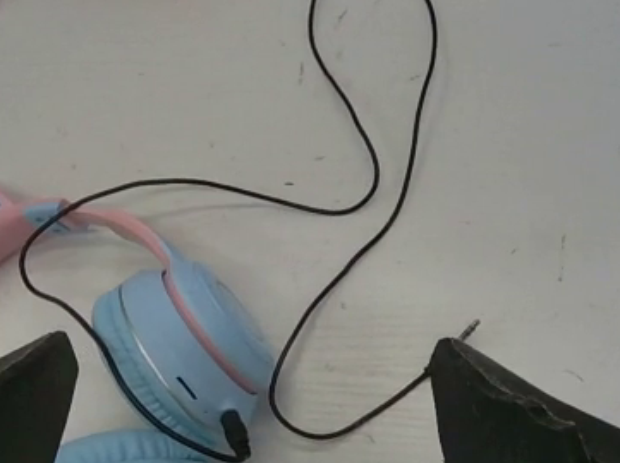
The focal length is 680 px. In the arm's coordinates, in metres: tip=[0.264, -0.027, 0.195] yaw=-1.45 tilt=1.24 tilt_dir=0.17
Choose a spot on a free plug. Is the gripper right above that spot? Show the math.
Free plug: pixel (468, 324)
Going straight down, the gripper lands at: (325, 443)
Offset right in the picture ≈ 0.070 m
Offset up in the picture ≈ 0.054 m
Picture right, in the arm's axes = (cos(yaw), sin(yaw)) = (cos(-1.45), sin(-1.45)) = (0.121, -0.993)
Picture up, in the arm's axes = (-sin(yaw), cos(yaw)) = (0.993, 0.121)
Move = offset right × picture right + offset up × picture up = 0.070 × (0.121, -0.993) + 0.054 × (0.993, 0.121) = (0.062, -0.063) m
Goal = tip + move = (0.264, -0.027) + (0.062, -0.063) = (0.326, -0.090) m
Distance to move = √(0.062² + (-0.063)²) = 0.088 m
Lined up (within 0.02 m)? 0.088 ≥ 0.02, so no
